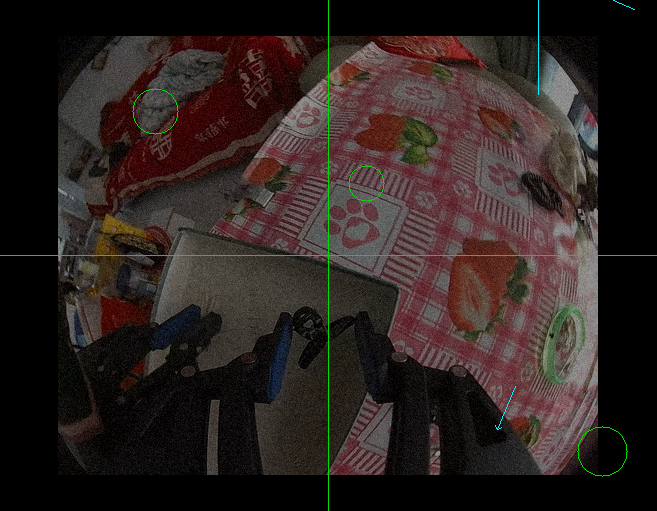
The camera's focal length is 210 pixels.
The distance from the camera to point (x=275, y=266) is 15.9cm.
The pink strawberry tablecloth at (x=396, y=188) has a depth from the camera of 16.6cm.
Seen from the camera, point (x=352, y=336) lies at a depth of 14.0cm.
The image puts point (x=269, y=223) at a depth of 19.4cm.
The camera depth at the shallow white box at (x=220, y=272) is 18.4cm.
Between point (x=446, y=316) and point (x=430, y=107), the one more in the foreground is point (x=446, y=316).
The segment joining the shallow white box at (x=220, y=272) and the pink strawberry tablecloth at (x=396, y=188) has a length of 18.1cm.
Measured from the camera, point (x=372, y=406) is 12.6cm away.
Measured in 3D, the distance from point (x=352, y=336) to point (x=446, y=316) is 7.2cm.
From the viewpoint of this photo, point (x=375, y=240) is 15.9cm away.
